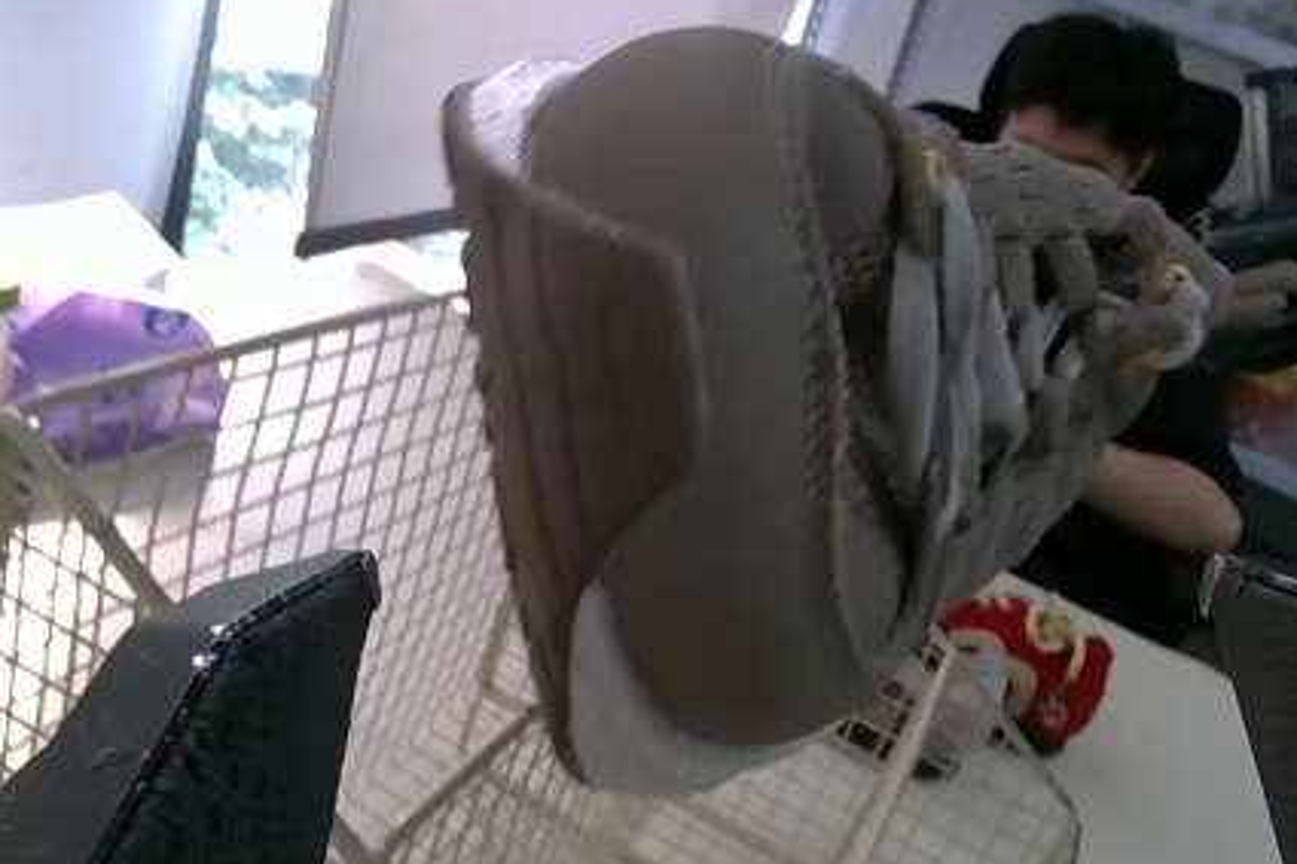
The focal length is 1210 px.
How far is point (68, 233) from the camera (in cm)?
61.6
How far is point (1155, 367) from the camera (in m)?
0.25
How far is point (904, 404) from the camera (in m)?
0.18
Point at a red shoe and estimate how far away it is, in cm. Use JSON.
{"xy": [1054, 667], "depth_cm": 64.2}
